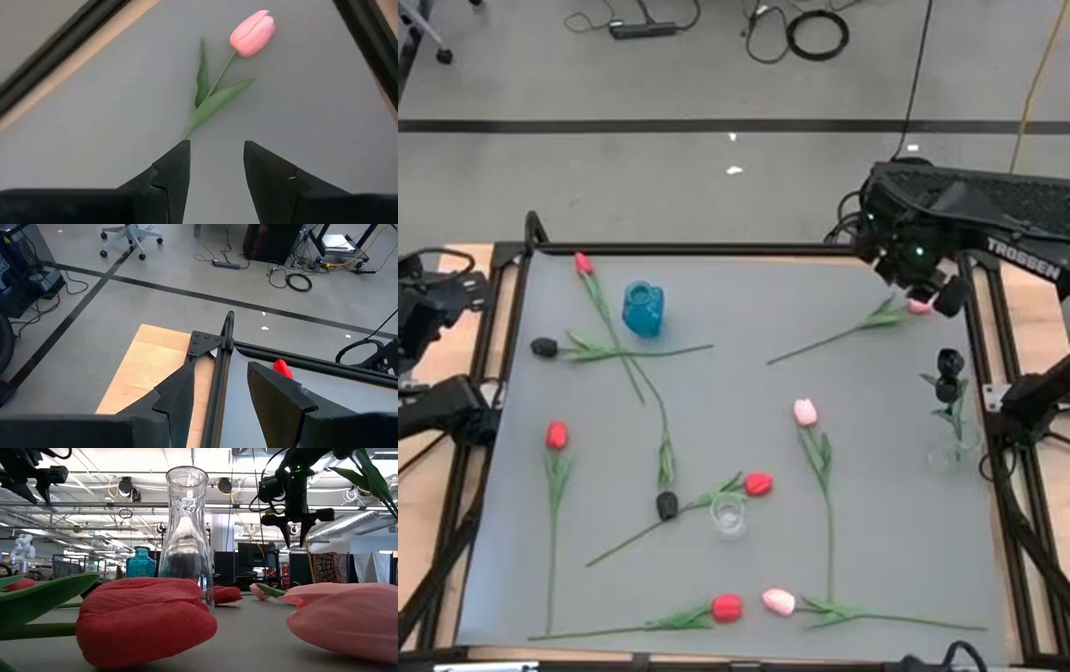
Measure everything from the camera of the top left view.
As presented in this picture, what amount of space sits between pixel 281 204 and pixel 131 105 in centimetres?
21.4

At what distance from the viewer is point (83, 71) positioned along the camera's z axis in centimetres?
24.2

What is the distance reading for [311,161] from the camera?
0.237 metres

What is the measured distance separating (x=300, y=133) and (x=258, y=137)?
0.047 meters

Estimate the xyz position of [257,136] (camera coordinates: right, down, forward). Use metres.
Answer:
(0.069, 0.028, 0.238)

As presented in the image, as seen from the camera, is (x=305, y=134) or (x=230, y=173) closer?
(x=305, y=134)

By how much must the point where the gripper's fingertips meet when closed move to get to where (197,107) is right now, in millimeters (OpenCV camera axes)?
(-13, -25, 127)

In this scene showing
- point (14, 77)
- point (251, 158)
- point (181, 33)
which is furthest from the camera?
point (14, 77)

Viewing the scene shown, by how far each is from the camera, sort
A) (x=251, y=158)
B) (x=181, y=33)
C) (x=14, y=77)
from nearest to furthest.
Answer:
1. (x=251, y=158)
2. (x=181, y=33)
3. (x=14, y=77)

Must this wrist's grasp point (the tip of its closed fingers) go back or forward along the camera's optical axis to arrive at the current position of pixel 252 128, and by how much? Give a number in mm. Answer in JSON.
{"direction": "forward", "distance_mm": 127}

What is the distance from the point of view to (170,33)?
0.726 feet

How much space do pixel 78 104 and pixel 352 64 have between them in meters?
0.320

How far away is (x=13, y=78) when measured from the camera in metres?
0.242

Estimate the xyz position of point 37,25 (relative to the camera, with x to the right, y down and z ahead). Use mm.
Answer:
(-186, -101, 229)

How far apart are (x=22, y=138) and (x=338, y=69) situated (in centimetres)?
40.2

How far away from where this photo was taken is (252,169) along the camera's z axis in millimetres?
91

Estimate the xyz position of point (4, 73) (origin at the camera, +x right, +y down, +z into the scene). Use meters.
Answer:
(-0.238, -0.049, 0.243)

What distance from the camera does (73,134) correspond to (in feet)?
0.866

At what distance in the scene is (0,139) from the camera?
276mm

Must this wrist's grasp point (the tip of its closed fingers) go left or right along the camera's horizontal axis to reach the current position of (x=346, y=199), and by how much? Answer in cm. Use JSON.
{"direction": "right", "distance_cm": 2.0}

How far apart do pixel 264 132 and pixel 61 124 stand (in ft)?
0.852

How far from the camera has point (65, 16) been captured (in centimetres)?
22.3

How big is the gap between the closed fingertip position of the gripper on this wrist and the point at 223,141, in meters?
0.138

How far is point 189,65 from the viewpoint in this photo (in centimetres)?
22.7

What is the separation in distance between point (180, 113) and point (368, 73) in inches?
8.12

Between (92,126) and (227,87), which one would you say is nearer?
(227,87)
